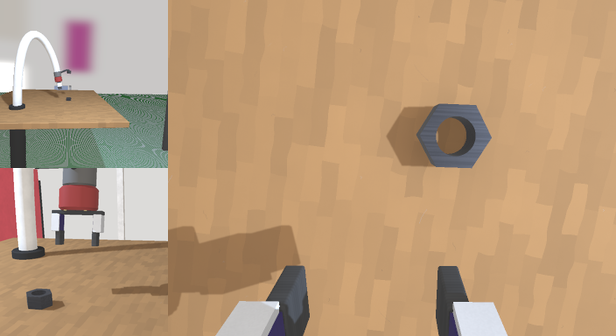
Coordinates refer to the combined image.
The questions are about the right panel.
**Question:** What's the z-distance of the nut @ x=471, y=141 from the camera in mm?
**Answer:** around 193 mm

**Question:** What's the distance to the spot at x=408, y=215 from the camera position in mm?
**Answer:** around 213 mm

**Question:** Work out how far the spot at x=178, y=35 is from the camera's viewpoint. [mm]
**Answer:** around 194 mm

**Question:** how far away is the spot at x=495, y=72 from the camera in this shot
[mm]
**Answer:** around 203 mm

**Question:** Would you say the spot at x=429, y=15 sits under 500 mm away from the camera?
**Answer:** yes

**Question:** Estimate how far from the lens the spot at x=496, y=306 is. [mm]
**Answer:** around 223 mm

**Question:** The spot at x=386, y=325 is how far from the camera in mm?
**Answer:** around 222 mm

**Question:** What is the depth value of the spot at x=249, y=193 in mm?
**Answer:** around 207 mm

